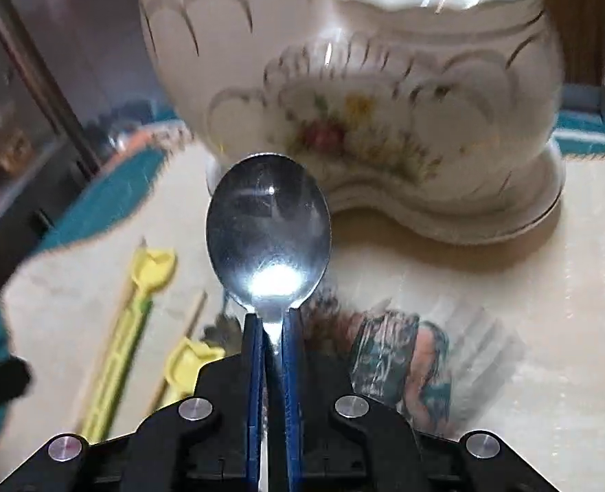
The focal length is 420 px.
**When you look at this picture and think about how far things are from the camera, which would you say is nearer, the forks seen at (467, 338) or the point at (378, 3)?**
The point at (378, 3)

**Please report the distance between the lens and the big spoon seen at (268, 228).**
Approx. 0.132 meters

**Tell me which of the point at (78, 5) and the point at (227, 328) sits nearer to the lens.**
The point at (227, 328)

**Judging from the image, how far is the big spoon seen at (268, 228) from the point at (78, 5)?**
Approx. 0.973 meters

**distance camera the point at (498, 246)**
Approx. 0.181 meters

